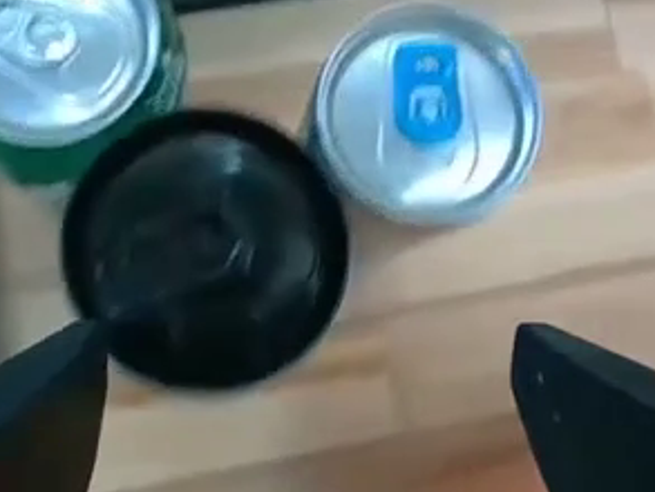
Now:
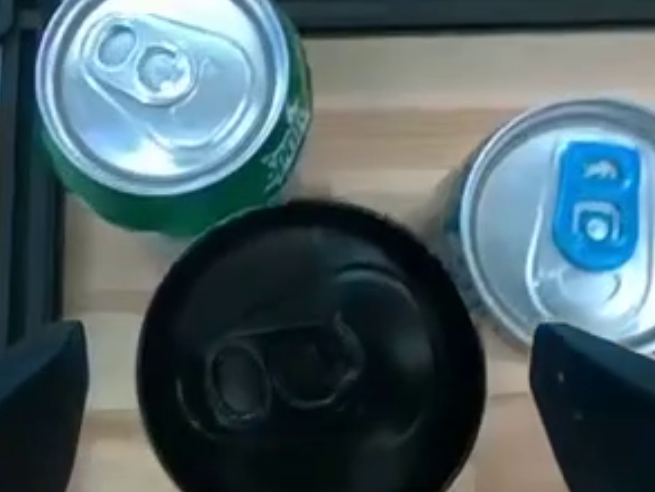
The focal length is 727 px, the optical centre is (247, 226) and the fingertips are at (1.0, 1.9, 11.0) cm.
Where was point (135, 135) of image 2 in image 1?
[31, 94]
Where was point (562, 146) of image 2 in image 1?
[393, 48]
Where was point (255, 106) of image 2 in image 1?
[133, 57]
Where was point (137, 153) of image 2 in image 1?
[35, 110]
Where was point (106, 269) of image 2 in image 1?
[21, 251]
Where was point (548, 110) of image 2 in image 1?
[377, 19]
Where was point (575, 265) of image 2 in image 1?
[416, 141]
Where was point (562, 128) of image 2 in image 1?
[391, 34]
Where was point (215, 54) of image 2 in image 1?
[92, 17]
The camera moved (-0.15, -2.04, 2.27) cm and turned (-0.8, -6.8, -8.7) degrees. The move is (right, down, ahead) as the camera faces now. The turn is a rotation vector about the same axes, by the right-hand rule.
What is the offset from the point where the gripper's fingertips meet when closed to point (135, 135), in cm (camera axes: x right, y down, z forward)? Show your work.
In image 1: (31, 94)
Lens distortion: small
Without the rotation = (31, 94) rotated by (0.8, 6.8, 8.7) degrees = (144, 63)
Disparity in y = 63 - 135 = -72 px
Pixels from centre = 63 - 226 = -163 px
Depth = (focal length * move down - pixels from centre * move ahead) / disparity = (727 * (-2.04) - (-163) * 2.27) / (-72) = (-1483.08 - (-370.01)) / (-72) = -1113.07 / (-72) = 15.5 cm
Right of the camera = (x - centre x) * depth / focal length = (135 - 247) * 15.5 / 727 = -2.4 cm
Down from the camera = (y - centre y) * depth / focal length = (135 - 226) * 15.5 / 727 = -1.9 cm
From the fingertips = (right, down, depth) - fingertips = (-2.4, -1.9, 15.5) - (1.0, 1.9, 11.0) = (-3.4, -3.8, 4.5) cm
Is that point where the fingertips would close? no
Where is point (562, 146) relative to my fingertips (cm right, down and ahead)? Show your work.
In image 1: (393, 48)
Lens distortion: small
Without the rotation = (393, 48) rotated by (0.8, 6.8, 8.7) degrees = (513, 63)
Disparity in y = 63 - 146 = -83 px
Pixels from centre = 63 - 226 = -163 px
Depth = (focal length * move down - pixels from centre * move ahead) / disparity = (727 * (-2.04) - (-163) * 2.27) / (-83) = (-1483.08 - (-370.01)) / (-83) = -1113.07 / (-83) = 13.4 cm
Right of the camera = (x - centre x) * depth / focal length = (562 - 247) * 13.4 / 727 = 5.8 cm
Down from the camera = (y - centre y) * depth / focal length = (146 - 226) * 13.4 / 727 = -1.5 cm
From the fingertips = (right, down, depth) - fingertips = (5.8, -1.5, 13.4) - (1.0, 1.9, 11.0) = (4.8, -3.4, 2.4) cm
Is that point where the fingertips would close? no
